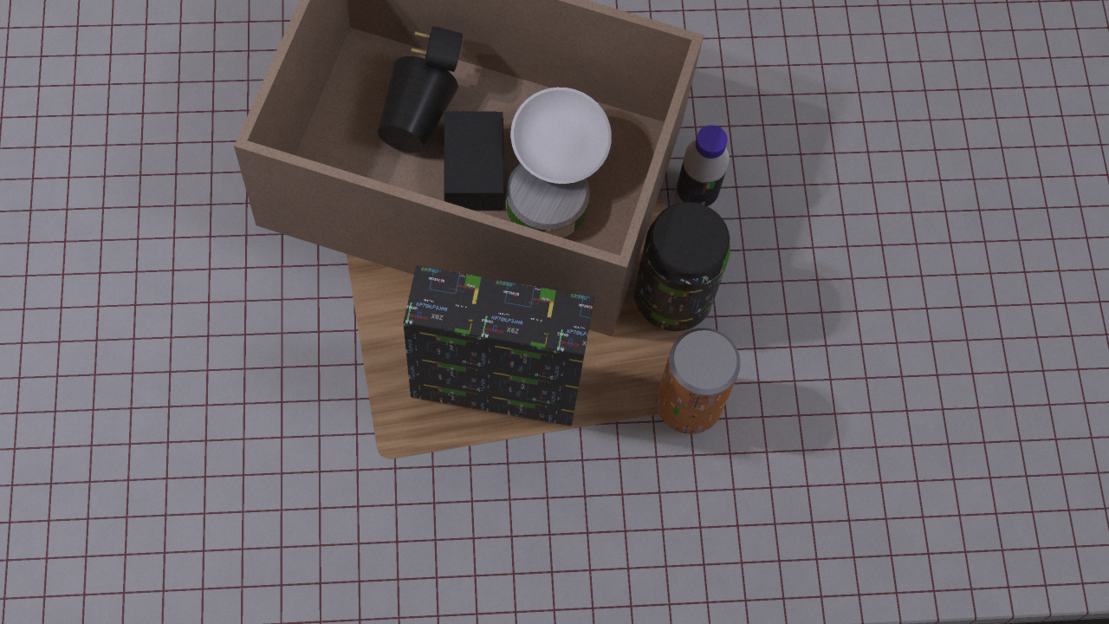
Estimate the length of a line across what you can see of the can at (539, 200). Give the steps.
Physical size ~ 8.3 cm
Endpoints: (506, 193), (587, 210)
Size in pixels = sqrt((587 - 506)**2 + (210 - 193)**2) = 83 px
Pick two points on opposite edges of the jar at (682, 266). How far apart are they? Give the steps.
Physical size ~ 7.7 cm
Endpoints: (642, 256), (722, 276)
Size in pixels = sqrt((722 - 642)**2 + (276 - 256)**2) = 82 px
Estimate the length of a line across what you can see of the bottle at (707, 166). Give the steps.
Physical size ~ 4.4 cm
Endpoints: (683, 160), (725, 172)
Size in pixels = sqrt((725 - 683)**2 + (172 - 160)**2) = 44 px
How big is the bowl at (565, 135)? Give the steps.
Physical size ~ 10.1 cm
Endpoints: (511, 135), (611, 135)
Size in pixels = 611 - 511 = 100 px
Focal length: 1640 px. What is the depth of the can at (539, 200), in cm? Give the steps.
Depth = focal length * physical size / size in pixels = 1640 * 8.3 / 83 = 164.0 cm
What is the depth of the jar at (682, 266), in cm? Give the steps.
Depth = focal length * physical size / size in pixels = 1640 * 7.7 / 82 = 154.0 cm
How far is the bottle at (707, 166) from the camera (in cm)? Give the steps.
Depth = focal length * physical size / size in pixels = 1640 * 4.4 / 44 = 164.0 cm
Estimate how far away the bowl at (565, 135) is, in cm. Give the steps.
Depth = focal length * physical size / size in pixels = 1640 * 10.1 / 100 = 165.6 cm
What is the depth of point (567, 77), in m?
1.715
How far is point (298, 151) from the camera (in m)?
1.702
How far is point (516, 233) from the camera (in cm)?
149.3
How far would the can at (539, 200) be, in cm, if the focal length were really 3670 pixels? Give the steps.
Depth = focal length * physical size / size in pixels = 3670 * 8.3 / 83 = 367.0 cm
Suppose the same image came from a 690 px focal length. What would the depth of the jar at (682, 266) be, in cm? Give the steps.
Depth = focal length * physical size / size in pixels = 690 * 7.7 / 82 = 64.8 cm
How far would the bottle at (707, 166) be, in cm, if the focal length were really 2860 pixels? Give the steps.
Depth = focal length * physical size / size in pixels = 2860 * 4.4 / 44 = 286.0 cm
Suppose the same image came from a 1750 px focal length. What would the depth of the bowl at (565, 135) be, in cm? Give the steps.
Depth = focal length * physical size / size in pixels = 1750 * 10.1 / 100 = 176.8 cm
